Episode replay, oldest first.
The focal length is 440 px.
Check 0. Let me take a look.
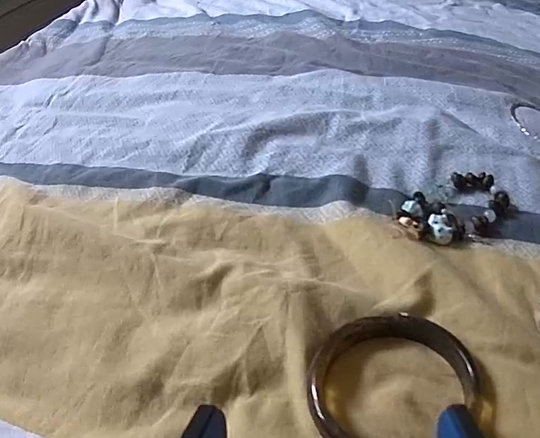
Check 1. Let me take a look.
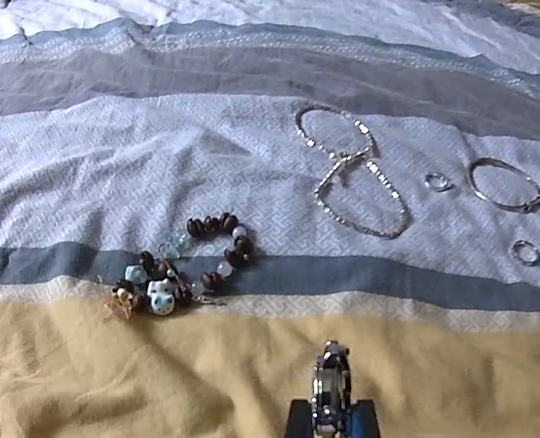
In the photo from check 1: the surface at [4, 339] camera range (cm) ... 19
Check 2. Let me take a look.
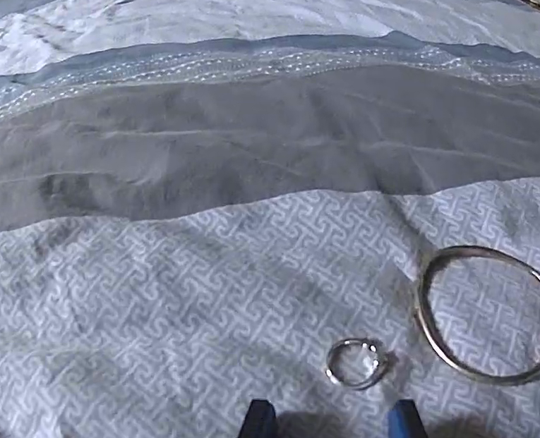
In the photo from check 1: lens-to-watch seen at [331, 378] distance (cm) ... 12
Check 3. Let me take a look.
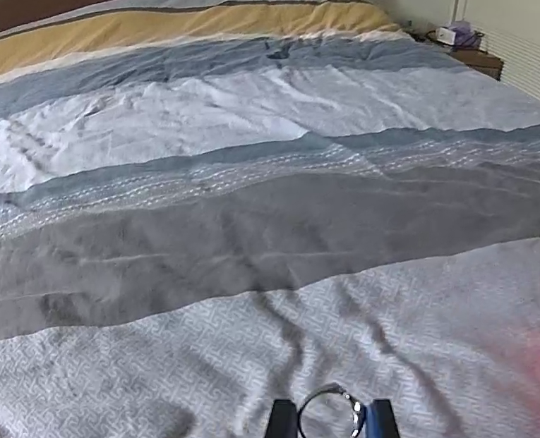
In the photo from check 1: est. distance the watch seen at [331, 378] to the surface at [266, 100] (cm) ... 29
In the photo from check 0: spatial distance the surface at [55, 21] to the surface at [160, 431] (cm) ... 84
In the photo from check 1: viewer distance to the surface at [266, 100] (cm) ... 37
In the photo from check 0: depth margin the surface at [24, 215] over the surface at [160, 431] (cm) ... 11
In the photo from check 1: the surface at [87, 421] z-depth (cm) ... 16
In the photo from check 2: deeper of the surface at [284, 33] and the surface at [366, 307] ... surface at [284, 33]
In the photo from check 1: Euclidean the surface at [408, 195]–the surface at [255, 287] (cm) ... 14
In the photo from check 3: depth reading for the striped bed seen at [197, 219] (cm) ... 37
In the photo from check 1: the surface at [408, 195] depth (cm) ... 29
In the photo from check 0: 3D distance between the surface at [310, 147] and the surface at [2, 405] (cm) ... 25
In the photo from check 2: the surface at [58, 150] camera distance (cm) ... 22
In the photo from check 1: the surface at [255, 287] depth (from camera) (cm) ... 22
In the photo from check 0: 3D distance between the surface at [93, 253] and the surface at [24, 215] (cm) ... 8
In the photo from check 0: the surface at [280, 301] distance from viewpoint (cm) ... 20
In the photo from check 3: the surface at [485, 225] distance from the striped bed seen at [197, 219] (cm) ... 25
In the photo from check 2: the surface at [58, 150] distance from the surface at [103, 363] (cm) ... 14
